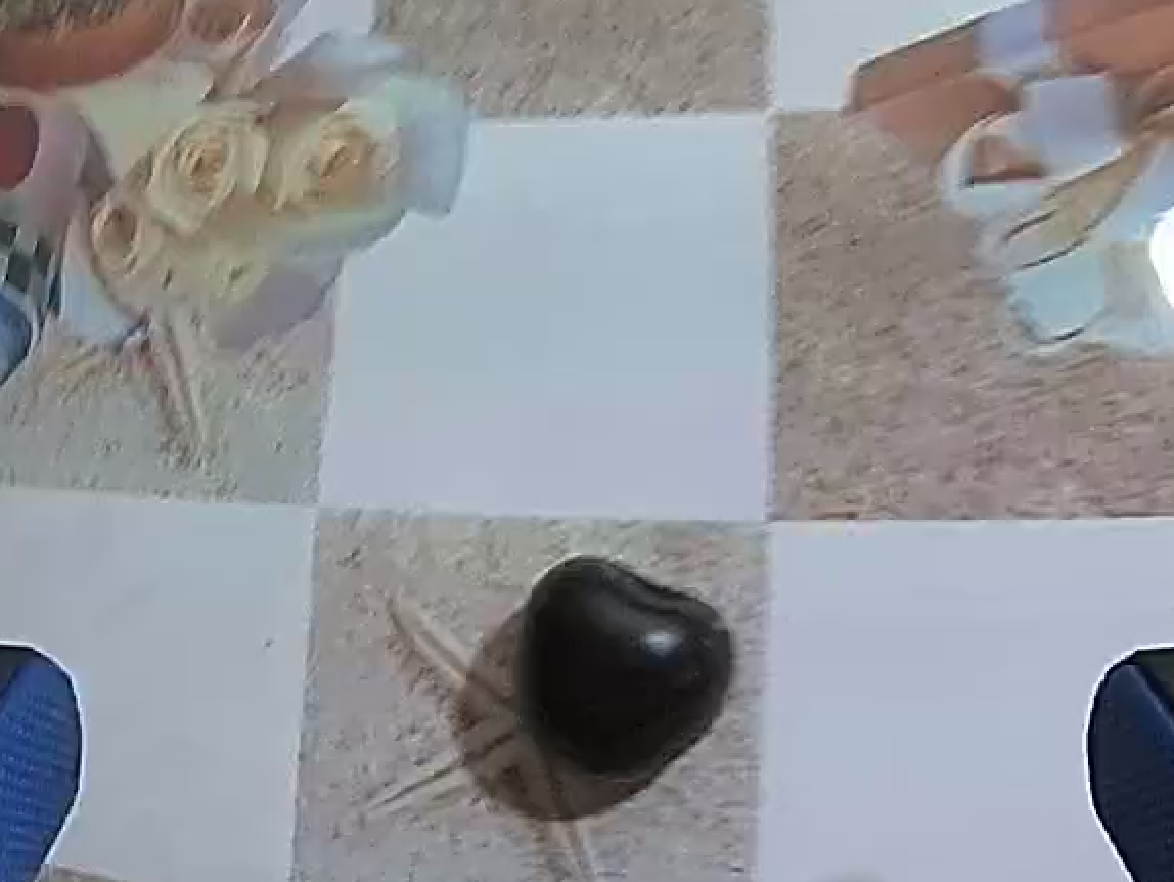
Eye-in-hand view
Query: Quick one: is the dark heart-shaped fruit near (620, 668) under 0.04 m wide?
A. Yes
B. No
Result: A.
